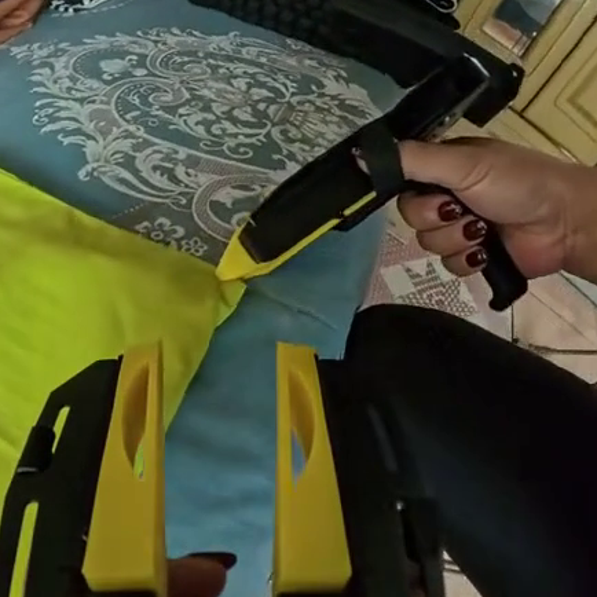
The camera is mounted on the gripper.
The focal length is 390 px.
further back: pixel (534, 297) or pixel (453, 461): pixel (534, 297)
depth to pixel (229, 524) (centimeters): 21.9
depth of pixel (431, 433) (centimeters): 27.5
